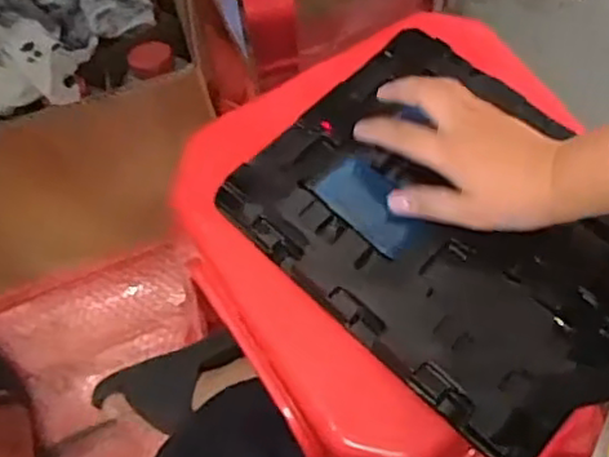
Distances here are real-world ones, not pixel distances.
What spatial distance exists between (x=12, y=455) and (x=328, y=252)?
22.14 inches

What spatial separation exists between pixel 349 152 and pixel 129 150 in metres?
0.37

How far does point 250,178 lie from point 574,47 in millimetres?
947

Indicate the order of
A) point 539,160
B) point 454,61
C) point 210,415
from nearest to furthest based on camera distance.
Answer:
point 539,160 < point 454,61 < point 210,415

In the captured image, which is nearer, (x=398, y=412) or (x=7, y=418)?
(x=398, y=412)

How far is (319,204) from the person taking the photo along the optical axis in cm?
52.1

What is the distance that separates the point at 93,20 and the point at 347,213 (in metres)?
0.51

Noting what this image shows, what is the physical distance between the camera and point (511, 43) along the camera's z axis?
4.117 feet

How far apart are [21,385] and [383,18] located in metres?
0.78

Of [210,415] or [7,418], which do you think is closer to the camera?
[210,415]

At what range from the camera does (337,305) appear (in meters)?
0.49

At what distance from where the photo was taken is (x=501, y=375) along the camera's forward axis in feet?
1.50

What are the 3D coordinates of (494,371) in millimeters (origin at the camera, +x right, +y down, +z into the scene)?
(121, 91, 458)

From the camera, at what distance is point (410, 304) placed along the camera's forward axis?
0.48 m

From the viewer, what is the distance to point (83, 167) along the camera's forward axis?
2.755ft

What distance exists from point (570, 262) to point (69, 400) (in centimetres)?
71.9

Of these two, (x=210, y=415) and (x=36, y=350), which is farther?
(x=36, y=350)

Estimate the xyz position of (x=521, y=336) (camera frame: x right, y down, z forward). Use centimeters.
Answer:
(14.3, 7.1, 46.8)

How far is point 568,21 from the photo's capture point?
1.27 m

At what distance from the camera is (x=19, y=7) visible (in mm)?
853

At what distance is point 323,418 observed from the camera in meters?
0.48

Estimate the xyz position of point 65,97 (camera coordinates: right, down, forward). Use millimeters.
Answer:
(-258, -144, 813)

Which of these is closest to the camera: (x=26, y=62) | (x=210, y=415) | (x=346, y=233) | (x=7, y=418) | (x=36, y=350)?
(x=346, y=233)
